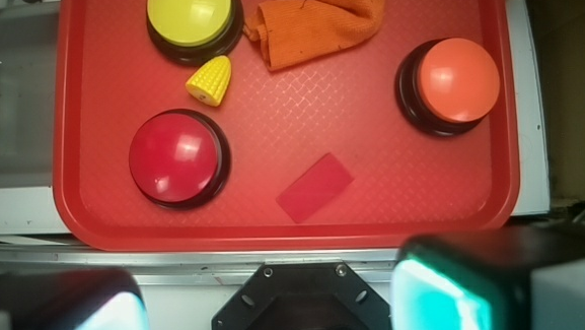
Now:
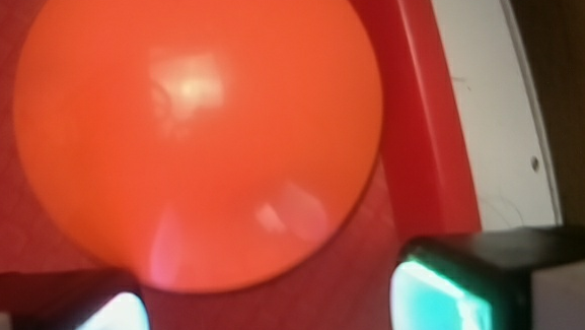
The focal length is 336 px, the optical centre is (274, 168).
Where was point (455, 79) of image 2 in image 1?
[516, 93]
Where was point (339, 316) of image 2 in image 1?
[468, 158]
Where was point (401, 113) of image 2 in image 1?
[497, 98]
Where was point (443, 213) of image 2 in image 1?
[506, 127]
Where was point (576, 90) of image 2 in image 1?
[558, 104]
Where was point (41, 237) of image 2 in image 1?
[386, 113]
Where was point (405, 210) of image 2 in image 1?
[493, 128]
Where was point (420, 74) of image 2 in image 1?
[505, 87]
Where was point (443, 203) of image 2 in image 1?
[507, 124]
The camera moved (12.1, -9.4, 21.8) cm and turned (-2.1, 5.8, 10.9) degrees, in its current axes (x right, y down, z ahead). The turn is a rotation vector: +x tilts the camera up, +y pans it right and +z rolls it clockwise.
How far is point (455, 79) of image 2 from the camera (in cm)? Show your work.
Match in image 1: (516, 93)
Lens distortion: too large to triangulate
Estimated depth ≈ 10.5 cm
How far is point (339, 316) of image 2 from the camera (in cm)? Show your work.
Match in image 1: (468, 158)
Lens distortion: small
Corrected for the turn = (468, 158) rotated by (2.1, -5.8, -10.9) degrees = (420, 115)
Shift in y = 115 - 316 = -201 px
Pixels from centre = 115 - 168 = -53 px
Depth = (focal length × move down - pixels from centre × move ahead) / shift = (336 × (-9.4) - (-53) × 21.8) / (-201) = (-3158.4 - (-1155.4)) / (-201) = -2003 / (-201) = 10.0 cm
